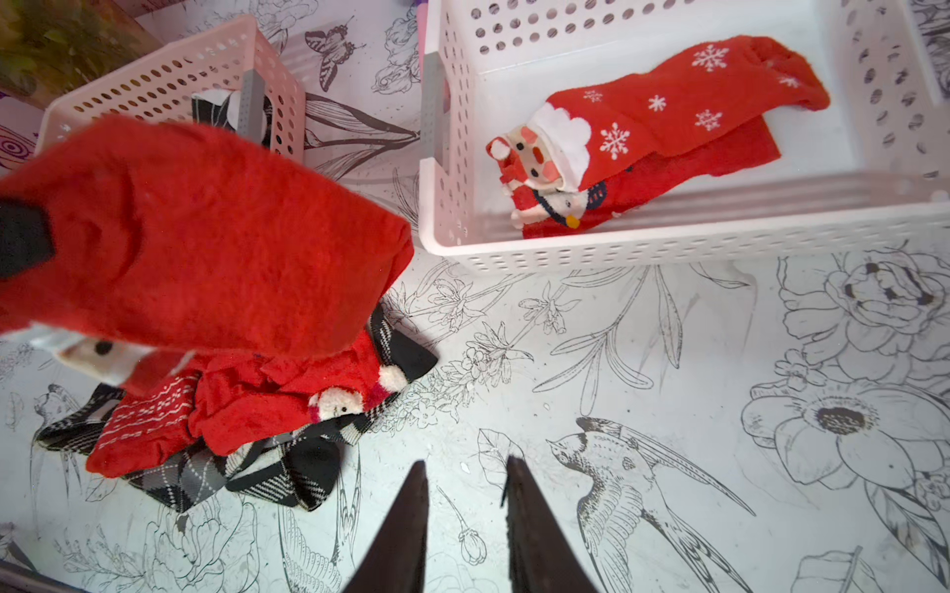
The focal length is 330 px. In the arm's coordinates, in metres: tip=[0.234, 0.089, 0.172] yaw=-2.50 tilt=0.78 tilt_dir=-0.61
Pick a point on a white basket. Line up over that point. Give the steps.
White basket: pixel (852, 188)
Spot straight below the gripper: (532, 424)
Offset right in the picture ≈ 0.215 m
Offset up in the picture ≈ 0.145 m
Picture right, in the arm's axes = (cos(yaw), sin(yaw)) = (cos(-2.50), sin(-2.50)) = (-0.801, -0.598)
Picture up, in the arm's axes = (-sin(yaw), cos(yaw)) = (0.598, -0.801)
Move = offset right · picture right + offset up · picture up = 0.215 · (-0.801, -0.598) + 0.145 · (0.598, -0.801) = (-0.086, -0.245) m
Target = tip + move = (0.234, 0.089) + (-0.086, -0.245) = (0.148, -0.156) m
Length of the move = √((-0.086)² + (-0.245)²) = 0.260 m
Already lined up (within 0.02 m)? 0.260 ≥ 0.02, so no
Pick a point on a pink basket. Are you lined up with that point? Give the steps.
Pink basket: pixel (225, 58)
Spot straight below the gripper: (532, 424)
Offset right in the picture ≈ -0.293 m
Offset up in the picture ≈ 0.328 m
Picture right, in the arm's axes = (cos(yaw), sin(yaw)) = (cos(-2.50), sin(-2.50)) = (-0.801, -0.598)
Picture up, in the arm's axes = (-sin(yaw), cos(yaw)) = (0.598, -0.801)
Move = offset right · picture right + offset up · picture up = -0.293 · (-0.801, -0.598) + 0.328 · (0.598, -0.801) = (0.431, -0.088) m
Target = tip + move = (0.234, 0.089) + (0.431, -0.088) = (0.665, 0.001) m
Length of the move = √(0.431² + (-0.088)²) = 0.440 m
Lined up (within 0.02 m)? 0.440 ≥ 0.02, so no
